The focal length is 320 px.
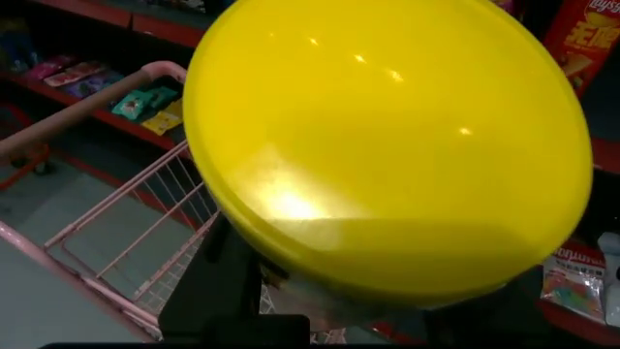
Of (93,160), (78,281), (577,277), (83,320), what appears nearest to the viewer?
(78,281)

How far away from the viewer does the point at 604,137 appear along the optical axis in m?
0.446

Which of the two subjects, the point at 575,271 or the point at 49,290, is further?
the point at 49,290

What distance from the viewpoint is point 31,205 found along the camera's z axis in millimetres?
1510

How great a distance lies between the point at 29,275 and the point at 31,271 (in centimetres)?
1.6

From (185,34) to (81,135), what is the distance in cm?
131.6

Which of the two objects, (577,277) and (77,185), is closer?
(577,277)

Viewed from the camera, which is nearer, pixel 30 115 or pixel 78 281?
pixel 78 281

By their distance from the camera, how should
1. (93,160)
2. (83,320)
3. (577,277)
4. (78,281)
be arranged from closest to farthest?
(78,281)
(577,277)
(83,320)
(93,160)

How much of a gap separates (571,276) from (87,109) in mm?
1061

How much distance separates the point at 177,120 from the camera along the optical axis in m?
1.091

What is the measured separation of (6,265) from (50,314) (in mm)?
334

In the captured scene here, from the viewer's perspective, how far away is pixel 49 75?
4.470 feet

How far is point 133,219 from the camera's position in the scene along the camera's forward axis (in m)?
1.462

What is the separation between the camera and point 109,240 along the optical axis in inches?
55.30

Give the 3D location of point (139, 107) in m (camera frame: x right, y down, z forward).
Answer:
(-0.625, -0.265, 1.138)

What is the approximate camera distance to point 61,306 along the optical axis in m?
1.182

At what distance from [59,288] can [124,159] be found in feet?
2.046

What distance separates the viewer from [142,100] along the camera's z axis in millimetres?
1154

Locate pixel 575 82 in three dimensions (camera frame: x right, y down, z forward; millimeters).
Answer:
(381, -139, 445)

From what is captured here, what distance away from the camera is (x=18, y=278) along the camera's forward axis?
124.2cm

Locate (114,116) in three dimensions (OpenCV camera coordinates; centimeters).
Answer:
(-72.4, -23.3, 115.3)

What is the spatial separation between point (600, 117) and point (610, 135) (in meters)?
0.047
